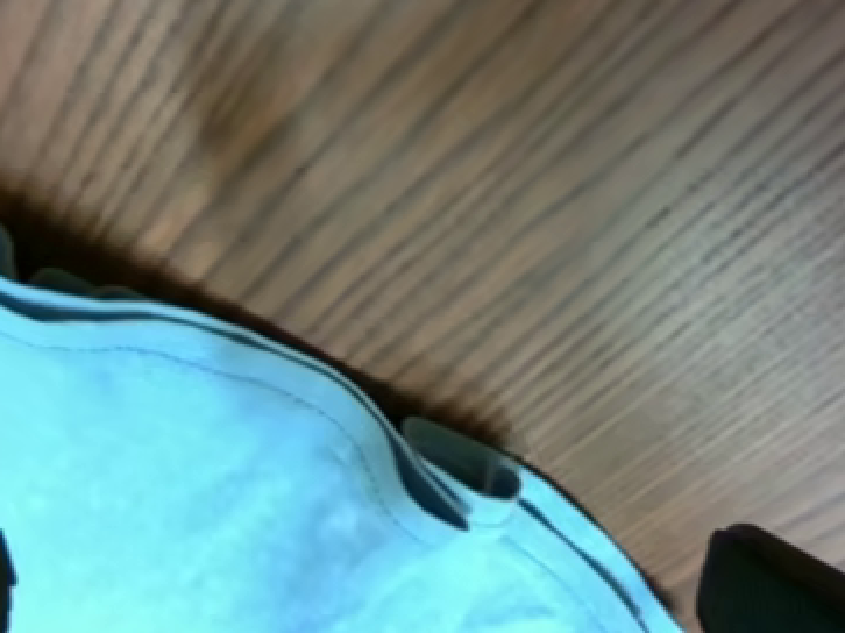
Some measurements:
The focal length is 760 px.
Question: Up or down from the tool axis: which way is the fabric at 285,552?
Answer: down

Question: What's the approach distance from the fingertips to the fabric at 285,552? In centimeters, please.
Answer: roughly 8.2 centimeters

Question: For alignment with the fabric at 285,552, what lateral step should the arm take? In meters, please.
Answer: 0.019 meters left

